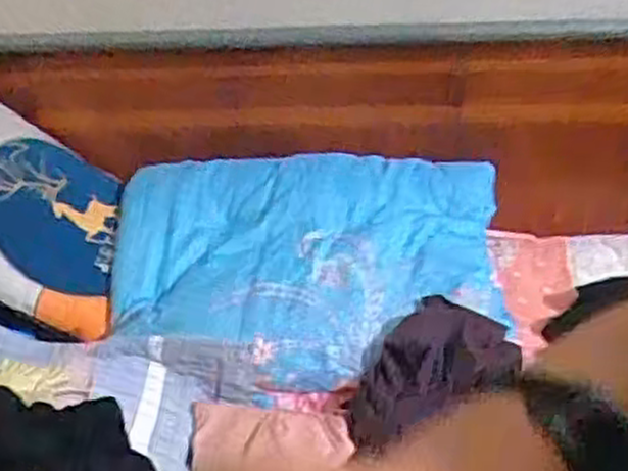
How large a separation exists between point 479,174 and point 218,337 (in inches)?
21.52

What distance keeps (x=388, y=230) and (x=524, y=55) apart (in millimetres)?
350

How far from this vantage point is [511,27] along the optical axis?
126.6 cm

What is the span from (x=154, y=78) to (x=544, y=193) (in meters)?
0.797

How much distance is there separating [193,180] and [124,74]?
208 millimetres

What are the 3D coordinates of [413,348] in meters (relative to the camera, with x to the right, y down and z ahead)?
(0.142, 0.163, 1.169)

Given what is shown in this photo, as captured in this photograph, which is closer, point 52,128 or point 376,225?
point 376,225

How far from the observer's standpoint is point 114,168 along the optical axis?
1651mm

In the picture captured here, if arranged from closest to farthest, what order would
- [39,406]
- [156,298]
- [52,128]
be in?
[39,406]
[156,298]
[52,128]

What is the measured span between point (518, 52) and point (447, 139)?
247 millimetres

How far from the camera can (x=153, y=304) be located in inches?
49.40

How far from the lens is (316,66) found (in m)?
1.338

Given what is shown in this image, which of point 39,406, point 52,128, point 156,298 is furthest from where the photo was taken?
point 52,128

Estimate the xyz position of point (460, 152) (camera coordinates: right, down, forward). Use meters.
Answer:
(0.276, -0.156, 1.552)

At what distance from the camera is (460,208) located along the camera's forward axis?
54.06 inches

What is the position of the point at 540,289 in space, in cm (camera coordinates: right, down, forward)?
(38.4, 9.2, 138.4)

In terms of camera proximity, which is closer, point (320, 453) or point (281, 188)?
point (320, 453)

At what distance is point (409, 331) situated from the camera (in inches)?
46.00

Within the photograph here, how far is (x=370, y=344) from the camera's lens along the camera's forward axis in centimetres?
117.7

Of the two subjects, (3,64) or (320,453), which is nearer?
(320,453)

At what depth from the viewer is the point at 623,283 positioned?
131.9cm

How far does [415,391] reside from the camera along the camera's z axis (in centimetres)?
118.4

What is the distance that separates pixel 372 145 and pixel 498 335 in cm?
50.9
